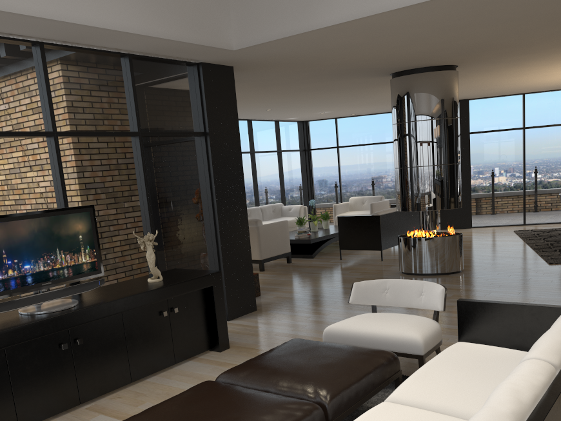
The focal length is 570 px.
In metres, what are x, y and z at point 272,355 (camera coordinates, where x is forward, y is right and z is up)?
(3.43, -0.05, -0.89)

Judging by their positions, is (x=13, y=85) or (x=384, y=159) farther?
(x=384, y=159)

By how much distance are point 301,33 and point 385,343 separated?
9.25 feet

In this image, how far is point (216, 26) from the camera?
5.43 m

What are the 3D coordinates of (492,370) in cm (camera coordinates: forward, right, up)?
(280, 108, -81)

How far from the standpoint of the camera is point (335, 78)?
7.92 meters

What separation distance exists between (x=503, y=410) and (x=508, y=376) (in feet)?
1.14

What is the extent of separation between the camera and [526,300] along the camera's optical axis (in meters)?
5.99

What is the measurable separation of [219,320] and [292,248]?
550 centimetres

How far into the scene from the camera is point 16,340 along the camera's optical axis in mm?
3640

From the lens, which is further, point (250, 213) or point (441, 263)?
point (250, 213)

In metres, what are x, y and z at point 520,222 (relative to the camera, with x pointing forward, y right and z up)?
(12.21, 5.16, -0.25)

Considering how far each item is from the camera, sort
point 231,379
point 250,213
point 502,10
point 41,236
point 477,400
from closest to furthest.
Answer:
point 477,400
point 231,379
point 41,236
point 502,10
point 250,213

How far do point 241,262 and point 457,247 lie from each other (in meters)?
3.12

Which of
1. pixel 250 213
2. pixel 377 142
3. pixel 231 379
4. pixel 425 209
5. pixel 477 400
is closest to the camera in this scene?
pixel 477 400

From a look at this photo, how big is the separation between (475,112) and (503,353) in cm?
1010

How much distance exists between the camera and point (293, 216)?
1284 centimetres

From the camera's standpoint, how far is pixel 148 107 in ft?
18.3

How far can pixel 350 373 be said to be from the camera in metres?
3.07

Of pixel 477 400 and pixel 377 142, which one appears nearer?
pixel 477 400

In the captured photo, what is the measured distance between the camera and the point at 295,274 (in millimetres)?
8660

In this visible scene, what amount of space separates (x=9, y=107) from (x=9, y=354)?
193 cm

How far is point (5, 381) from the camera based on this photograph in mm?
3653
